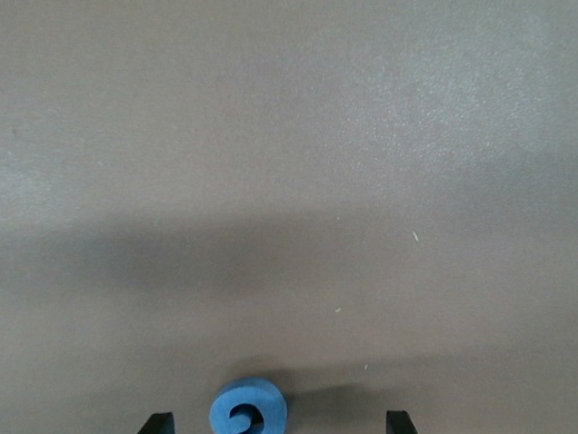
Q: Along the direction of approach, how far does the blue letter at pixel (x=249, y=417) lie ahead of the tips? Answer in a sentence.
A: The forward distance from the fingertips along the tool axis to the blue letter at pixel (x=249, y=417) is 1.6 cm.
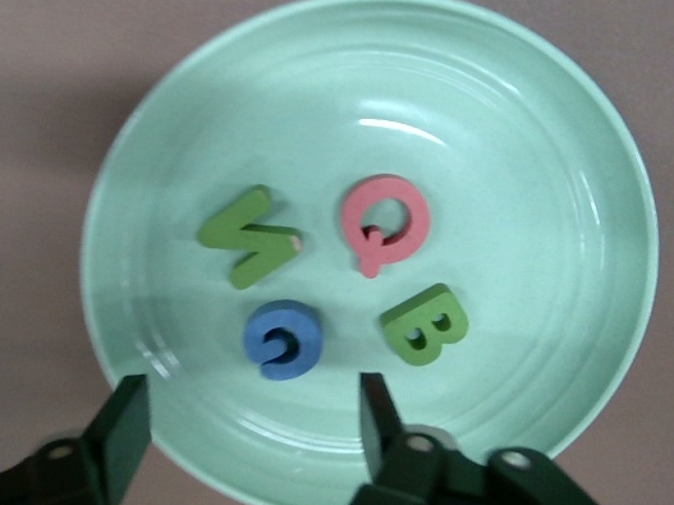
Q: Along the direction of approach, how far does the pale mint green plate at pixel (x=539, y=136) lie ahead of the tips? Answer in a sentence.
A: The forward distance from the fingertips along the tool axis to the pale mint green plate at pixel (x=539, y=136) is 1.9 cm.
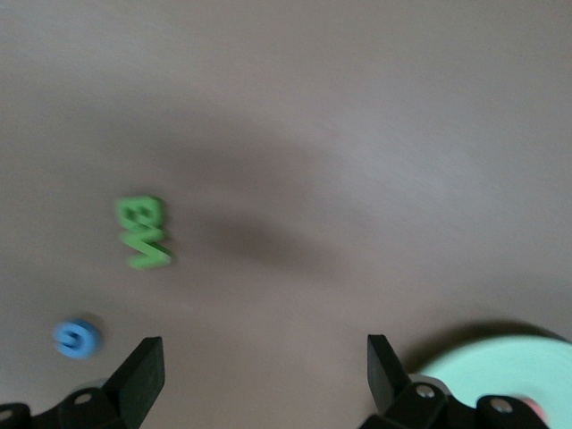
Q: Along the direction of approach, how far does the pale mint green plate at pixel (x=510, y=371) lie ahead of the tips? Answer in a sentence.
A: The forward distance from the fingertips along the tool axis to the pale mint green plate at pixel (x=510, y=371) is 9.8 cm.
